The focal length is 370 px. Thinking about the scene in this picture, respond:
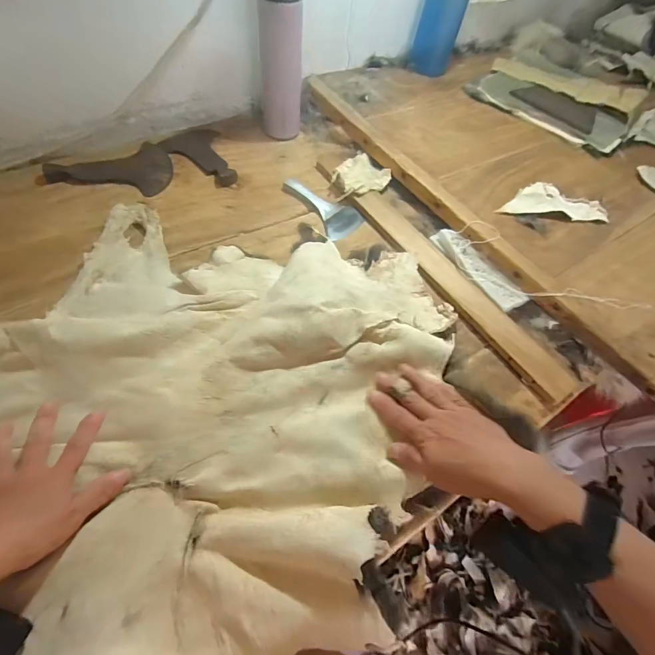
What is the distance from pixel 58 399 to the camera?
0.364 m

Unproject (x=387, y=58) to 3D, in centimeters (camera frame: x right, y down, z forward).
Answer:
(12.5, -56.0, 77.6)

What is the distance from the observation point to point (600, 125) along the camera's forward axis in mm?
731

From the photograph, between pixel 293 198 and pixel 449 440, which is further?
pixel 293 198

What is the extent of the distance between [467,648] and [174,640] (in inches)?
44.20

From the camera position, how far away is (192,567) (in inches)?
11.67

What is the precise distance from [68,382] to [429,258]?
0.456 meters

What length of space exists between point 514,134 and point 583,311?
414 millimetres

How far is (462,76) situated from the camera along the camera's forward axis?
2.629 ft

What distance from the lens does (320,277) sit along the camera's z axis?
437 millimetres

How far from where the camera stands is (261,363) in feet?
1.285

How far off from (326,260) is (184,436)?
0.841ft

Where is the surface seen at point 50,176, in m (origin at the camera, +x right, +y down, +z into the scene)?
(-0.414, -0.226, 0.558)

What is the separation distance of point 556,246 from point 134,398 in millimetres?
574

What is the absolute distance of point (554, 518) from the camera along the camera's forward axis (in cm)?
25.6

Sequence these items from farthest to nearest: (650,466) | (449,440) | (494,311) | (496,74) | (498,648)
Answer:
(650,466) → (498,648) → (496,74) → (494,311) → (449,440)

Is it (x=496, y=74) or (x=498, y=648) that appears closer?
(x=496, y=74)

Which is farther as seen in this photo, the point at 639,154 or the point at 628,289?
the point at 639,154

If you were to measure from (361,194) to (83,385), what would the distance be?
0.448 m

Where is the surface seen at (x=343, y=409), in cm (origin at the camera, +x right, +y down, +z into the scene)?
(1.7, 8.4, 38.2)

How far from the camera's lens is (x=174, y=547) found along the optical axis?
1.012ft

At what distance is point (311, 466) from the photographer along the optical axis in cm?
34.7

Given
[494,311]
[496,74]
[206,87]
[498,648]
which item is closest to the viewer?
[494,311]
